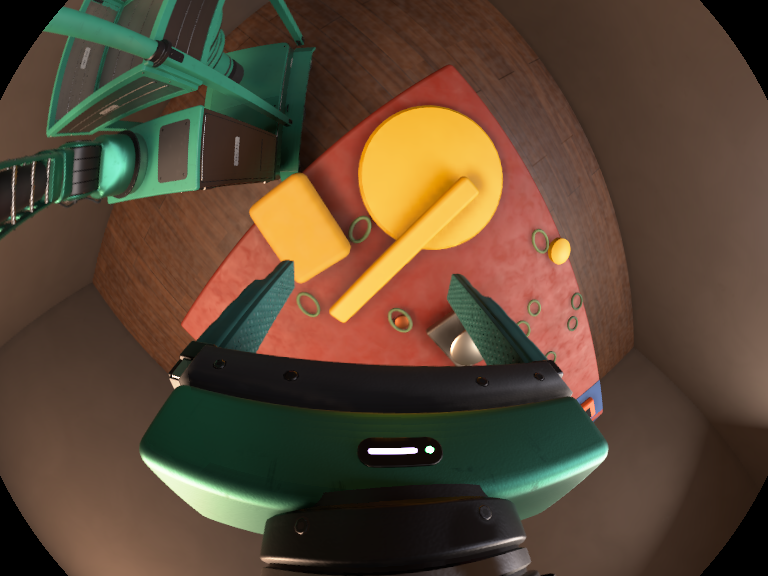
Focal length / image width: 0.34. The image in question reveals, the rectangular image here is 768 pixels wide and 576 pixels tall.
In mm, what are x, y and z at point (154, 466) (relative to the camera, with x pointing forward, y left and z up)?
(32, 53, -41)

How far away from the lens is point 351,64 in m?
0.93

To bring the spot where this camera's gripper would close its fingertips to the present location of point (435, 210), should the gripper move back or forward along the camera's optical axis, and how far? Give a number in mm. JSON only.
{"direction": "forward", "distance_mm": 262}

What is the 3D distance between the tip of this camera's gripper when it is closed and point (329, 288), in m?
0.39

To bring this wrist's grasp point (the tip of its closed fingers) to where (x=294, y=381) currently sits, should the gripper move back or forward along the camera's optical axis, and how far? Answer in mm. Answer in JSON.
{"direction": "back", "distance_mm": 142}

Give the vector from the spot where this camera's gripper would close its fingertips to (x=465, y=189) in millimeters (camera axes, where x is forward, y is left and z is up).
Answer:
(241, -164, 181)

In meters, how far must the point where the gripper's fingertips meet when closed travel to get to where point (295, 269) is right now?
0.34

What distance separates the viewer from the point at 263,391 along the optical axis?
0.199ft

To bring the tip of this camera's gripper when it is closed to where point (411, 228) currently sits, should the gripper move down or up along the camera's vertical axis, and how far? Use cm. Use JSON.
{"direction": "up", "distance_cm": 11.0}

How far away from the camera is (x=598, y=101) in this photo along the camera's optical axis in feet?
2.53

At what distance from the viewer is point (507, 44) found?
85.9cm

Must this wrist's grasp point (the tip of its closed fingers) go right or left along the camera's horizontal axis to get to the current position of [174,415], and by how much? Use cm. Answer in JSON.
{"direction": "left", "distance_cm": 4.4}

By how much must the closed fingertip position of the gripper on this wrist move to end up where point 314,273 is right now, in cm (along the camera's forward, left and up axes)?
(30.5, 13.3, 2.3)

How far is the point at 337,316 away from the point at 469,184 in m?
0.40

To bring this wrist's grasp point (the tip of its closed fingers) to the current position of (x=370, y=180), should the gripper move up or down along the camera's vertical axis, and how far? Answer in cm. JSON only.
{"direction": "up", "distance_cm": 20.4}

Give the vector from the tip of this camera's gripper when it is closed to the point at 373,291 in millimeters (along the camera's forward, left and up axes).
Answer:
(343, 14, -14)

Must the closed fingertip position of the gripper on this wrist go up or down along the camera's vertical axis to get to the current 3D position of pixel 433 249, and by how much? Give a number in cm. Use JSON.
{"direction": "up", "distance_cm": 7.6}

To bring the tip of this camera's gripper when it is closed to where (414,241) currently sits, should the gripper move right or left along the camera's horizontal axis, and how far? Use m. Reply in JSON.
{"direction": "right", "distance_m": 0.069}

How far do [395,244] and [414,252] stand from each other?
0.04m

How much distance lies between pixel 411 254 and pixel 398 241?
0.122 feet
